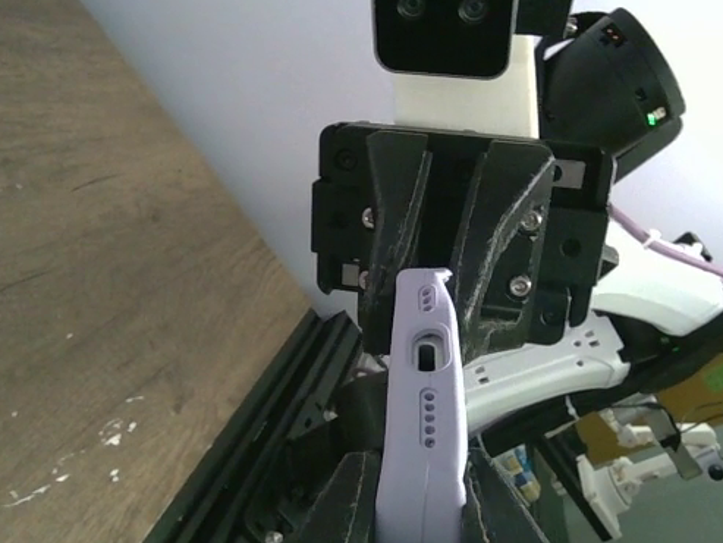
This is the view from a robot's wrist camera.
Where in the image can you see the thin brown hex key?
This photo doesn't show any thin brown hex key.
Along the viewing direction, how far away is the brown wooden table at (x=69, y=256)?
49.6 cm
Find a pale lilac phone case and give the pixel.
(x=427, y=418)
